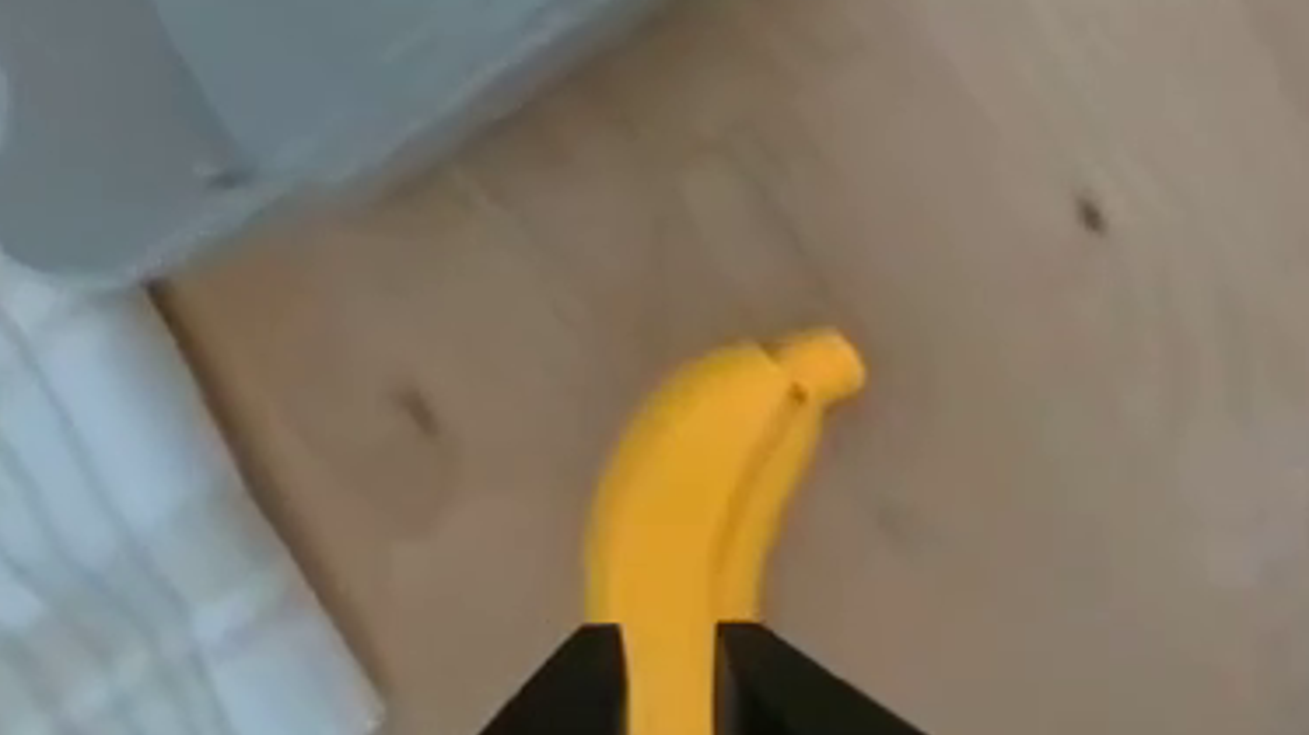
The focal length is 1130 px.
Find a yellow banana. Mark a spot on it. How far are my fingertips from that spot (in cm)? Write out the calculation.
Where the fingertips would meet: at (664, 665), depth: about 10.9 cm
Yellow banana: at (708, 523), depth: about 18.7 cm
Ahead = object depth - fingertip depth = 18.7 - 10.9 = 7.8 cm
Right of the fingertips: about 1.5 cm
Down from the fingertips: about -1.0 cm
Distance = sqrt(ahead^2 + right^2 + down^2) = sqrt(7.8^2 + 1.5^2 + (-1.0)^2) = 8.0 cm
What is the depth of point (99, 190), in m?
0.180
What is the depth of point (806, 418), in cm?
18.6
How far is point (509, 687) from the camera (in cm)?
23.8
